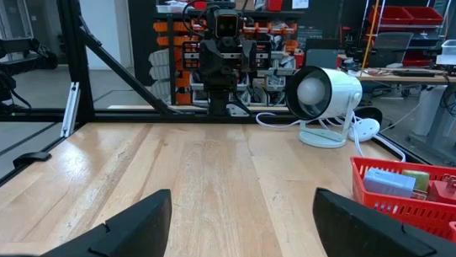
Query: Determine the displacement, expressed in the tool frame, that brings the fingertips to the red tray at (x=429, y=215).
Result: Move the gripper 23.4cm right, 12.0cm down and 16.7cm forward.
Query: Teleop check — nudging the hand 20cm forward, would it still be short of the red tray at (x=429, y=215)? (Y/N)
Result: N
